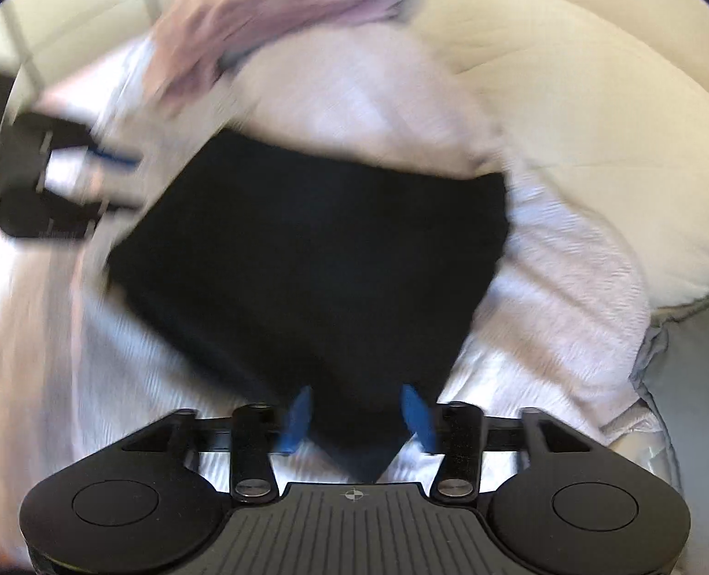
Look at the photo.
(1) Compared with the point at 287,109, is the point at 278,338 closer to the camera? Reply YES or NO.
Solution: YES
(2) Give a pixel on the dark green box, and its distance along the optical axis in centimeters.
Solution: not in the image
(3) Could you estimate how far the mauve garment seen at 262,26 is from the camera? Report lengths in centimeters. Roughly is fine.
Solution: 44
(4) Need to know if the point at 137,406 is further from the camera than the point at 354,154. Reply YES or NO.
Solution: NO
